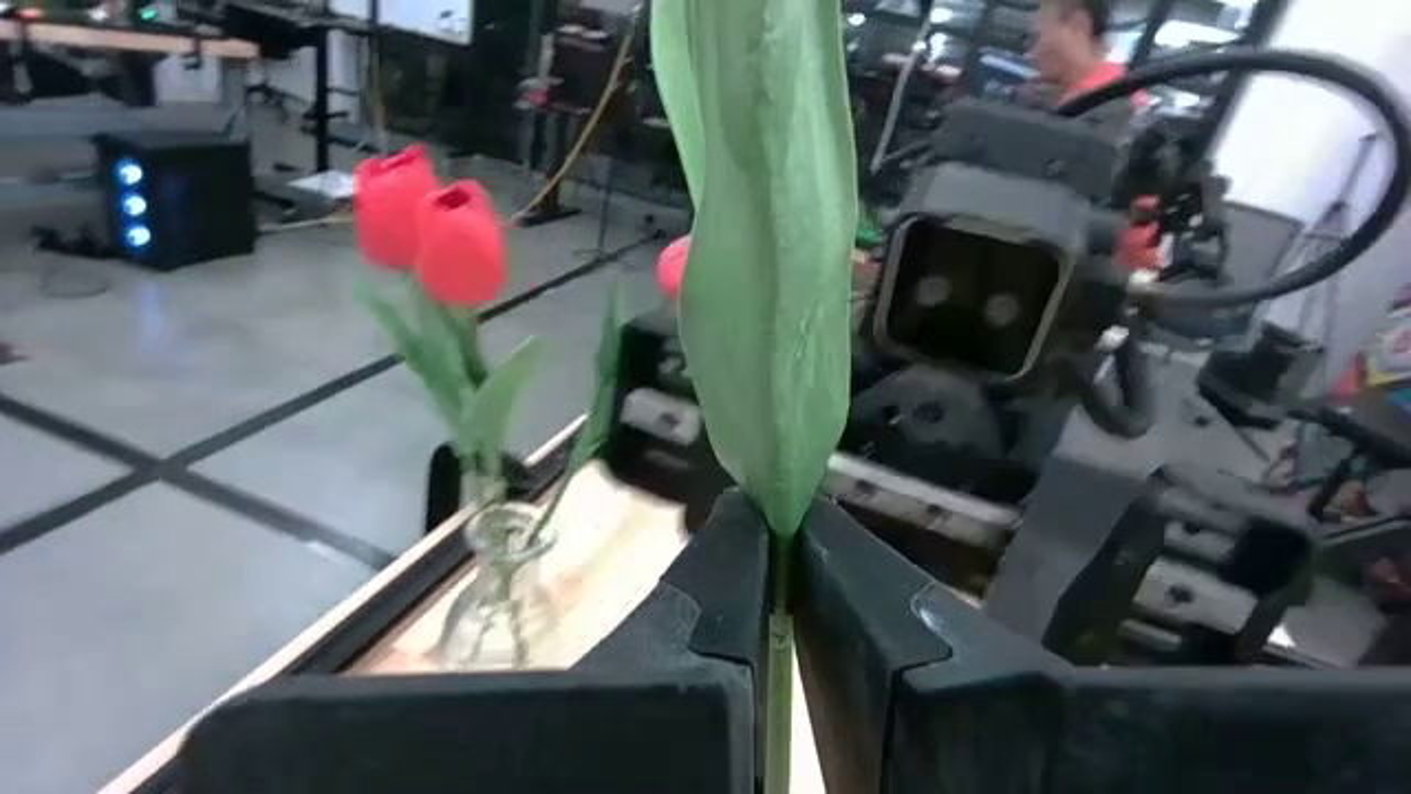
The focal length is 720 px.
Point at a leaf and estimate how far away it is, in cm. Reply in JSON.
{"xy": [766, 329], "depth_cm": 9.8}
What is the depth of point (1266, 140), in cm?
376.2
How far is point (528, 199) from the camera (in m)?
4.792
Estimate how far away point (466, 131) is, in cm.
501.6
